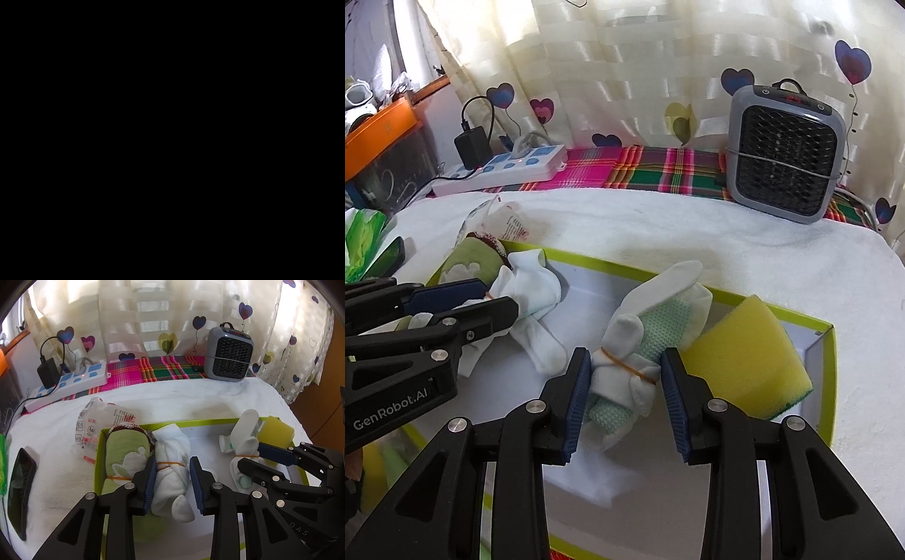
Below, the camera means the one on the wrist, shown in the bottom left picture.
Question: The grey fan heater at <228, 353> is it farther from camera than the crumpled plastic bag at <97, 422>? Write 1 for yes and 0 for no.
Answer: 1

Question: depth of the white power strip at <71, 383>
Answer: 22.1 cm.

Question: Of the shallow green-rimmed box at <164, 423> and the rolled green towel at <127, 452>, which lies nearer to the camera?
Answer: The rolled green towel.

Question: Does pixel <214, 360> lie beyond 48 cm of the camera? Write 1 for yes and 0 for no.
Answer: 0

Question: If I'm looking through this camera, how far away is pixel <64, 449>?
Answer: 14.3 cm.

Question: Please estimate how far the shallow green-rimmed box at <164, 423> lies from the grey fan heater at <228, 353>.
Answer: 22.5 cm.

